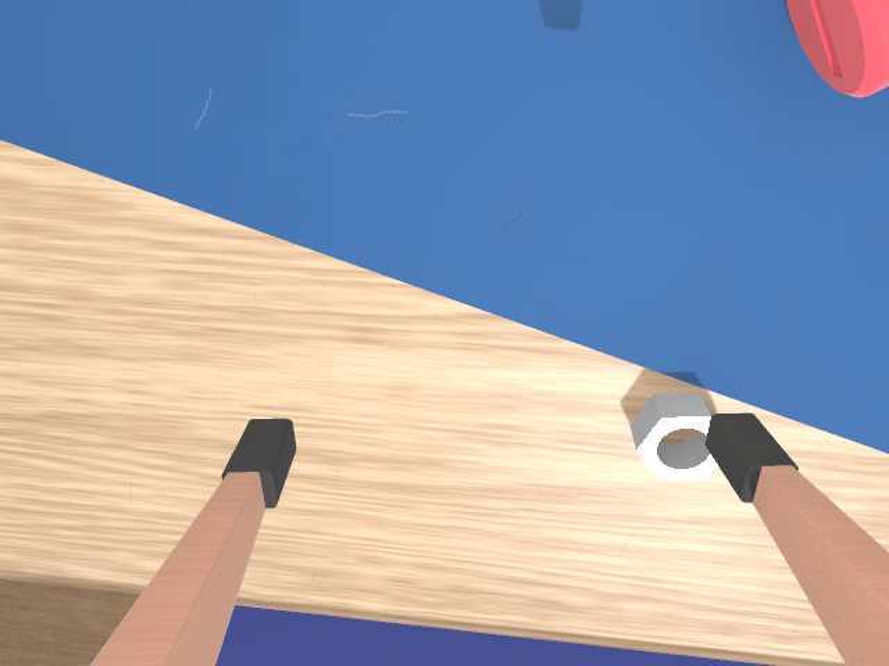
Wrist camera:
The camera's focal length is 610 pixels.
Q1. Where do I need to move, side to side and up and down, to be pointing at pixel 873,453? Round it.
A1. Right 5 inches / down 2 inches.

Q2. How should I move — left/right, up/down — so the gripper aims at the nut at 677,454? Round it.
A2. Right 3 inches / down 2 inches.

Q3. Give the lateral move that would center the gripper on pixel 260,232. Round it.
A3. Left 3 inches.

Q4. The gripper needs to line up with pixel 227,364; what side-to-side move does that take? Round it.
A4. Left 3 inches.

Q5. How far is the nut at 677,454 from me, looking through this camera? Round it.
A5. 8 inches.

